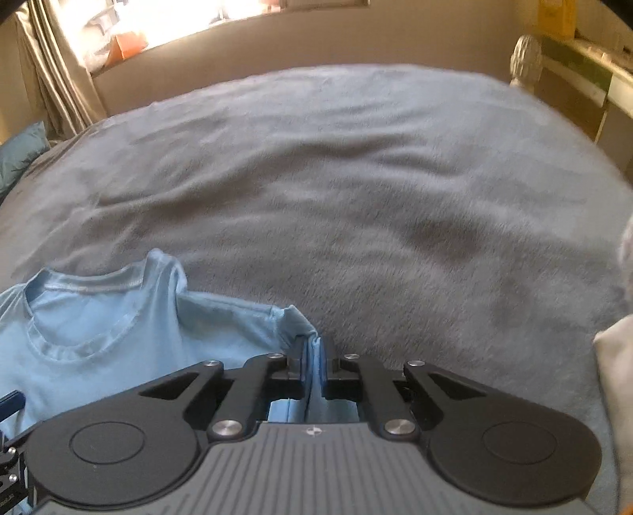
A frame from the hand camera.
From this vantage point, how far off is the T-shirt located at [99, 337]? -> ~0.175 m
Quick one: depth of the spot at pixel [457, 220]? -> ~0.203 m
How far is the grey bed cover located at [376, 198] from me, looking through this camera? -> ~0.226 m
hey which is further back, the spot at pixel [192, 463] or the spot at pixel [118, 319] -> the spot at pixel [118, 319]
